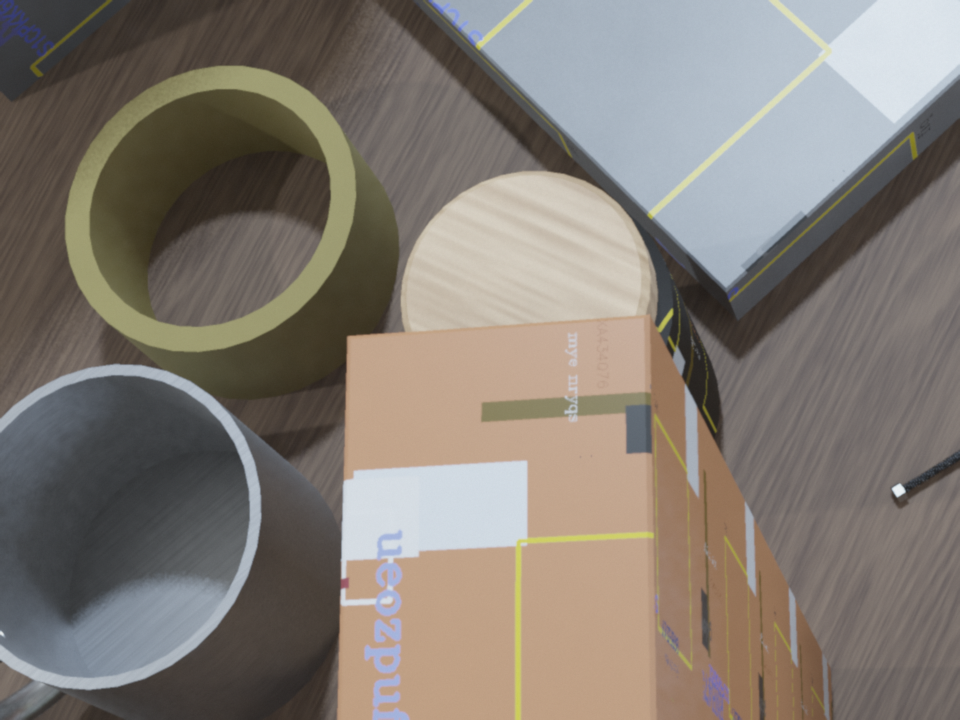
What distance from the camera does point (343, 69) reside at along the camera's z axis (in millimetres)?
747

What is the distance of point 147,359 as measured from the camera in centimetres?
73.2

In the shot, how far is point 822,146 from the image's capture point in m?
0.671

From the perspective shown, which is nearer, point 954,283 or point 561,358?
point 561,358

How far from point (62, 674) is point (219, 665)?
0.056 m

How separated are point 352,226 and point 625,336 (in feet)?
1.038

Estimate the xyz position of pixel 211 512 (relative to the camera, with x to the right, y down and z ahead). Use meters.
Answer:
(-0.082, 0.046, 0.706)

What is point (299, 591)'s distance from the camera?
65.2cm

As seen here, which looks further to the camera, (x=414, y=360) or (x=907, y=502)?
(x=907, y=502)

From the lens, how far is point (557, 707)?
0.352 metres

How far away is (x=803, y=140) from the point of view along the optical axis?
673 millimetres

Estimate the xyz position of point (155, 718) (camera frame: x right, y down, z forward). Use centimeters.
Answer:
(-9.2, 10.2, 65.8)

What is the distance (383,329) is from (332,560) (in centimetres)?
7.8

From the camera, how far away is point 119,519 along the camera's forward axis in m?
0.712

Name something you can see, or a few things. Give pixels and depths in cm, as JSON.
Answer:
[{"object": "bolt", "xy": [923, 477], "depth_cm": 65.8}]

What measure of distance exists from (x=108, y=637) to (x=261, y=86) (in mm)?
173

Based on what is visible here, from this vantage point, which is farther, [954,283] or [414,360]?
[954,283]

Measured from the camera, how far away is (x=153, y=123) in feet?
2.324
